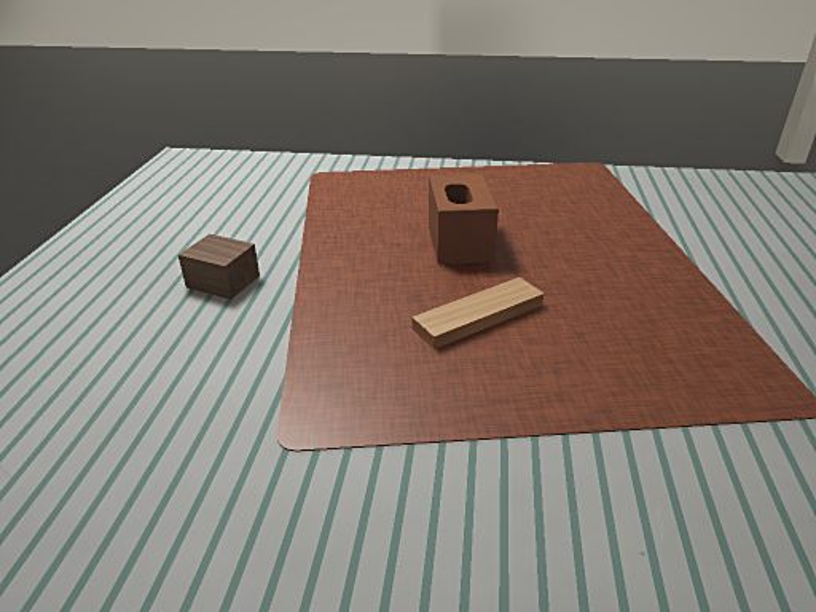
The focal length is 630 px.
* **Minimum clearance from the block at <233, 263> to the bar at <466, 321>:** 12 centimetres
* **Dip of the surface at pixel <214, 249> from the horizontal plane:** 0°
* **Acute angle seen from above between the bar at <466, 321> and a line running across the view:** 32°
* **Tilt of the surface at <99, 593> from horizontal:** 0°
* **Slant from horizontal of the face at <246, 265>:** 90°
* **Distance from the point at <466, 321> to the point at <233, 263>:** 15 centimetres
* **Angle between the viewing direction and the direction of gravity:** 56°
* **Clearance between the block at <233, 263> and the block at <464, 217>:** 12 centimetres
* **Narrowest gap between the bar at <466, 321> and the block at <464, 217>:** 4 centimetres
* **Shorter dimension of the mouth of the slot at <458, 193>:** 2 centimetres
